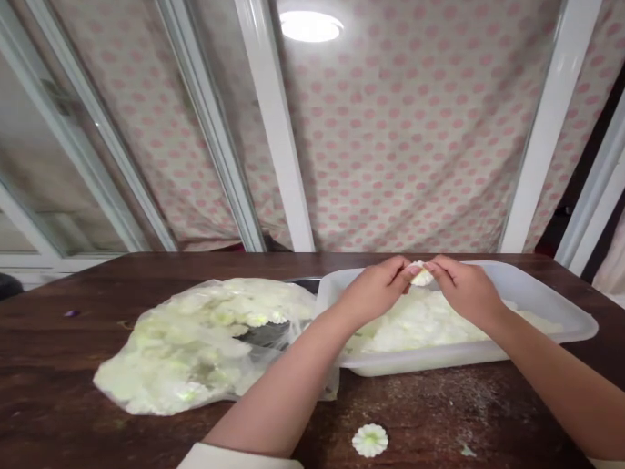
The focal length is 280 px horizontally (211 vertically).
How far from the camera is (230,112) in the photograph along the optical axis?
82.7 cm

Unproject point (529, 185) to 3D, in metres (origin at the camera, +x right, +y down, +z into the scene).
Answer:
(0.539, -0.176, 0.640)

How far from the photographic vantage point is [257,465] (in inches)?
7.65

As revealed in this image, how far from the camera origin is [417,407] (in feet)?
0.89

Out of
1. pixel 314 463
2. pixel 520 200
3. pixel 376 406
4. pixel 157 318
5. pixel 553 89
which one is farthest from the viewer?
pixel 520 200

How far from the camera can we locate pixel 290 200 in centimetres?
79.8

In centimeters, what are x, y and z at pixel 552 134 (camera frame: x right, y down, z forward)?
(53.9, -31.1, 58.4)

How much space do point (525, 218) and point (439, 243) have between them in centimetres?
25.3

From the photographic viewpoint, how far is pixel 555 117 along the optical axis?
56.8cm

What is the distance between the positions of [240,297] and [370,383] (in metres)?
0.30

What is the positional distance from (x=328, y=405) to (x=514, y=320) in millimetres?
246

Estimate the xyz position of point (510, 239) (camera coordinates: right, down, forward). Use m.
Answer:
(0.555, 0.007, 0.707)

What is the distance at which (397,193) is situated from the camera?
781mm

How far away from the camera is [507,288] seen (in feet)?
1.38

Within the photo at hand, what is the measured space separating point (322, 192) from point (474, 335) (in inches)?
26.09

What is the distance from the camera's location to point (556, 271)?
1.891 ft

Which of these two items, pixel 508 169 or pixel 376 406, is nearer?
pixel 376 406

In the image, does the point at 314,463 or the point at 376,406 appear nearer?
the point at 314,463

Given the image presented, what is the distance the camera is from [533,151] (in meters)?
0.61

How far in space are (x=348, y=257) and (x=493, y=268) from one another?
0.54m

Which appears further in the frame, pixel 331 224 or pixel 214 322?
pixel 331 224

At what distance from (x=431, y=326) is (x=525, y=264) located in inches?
22.94

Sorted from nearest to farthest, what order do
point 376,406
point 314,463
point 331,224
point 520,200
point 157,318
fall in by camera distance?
point 314,463, point 376,406, point 157,318, point 520,200, point 331,224
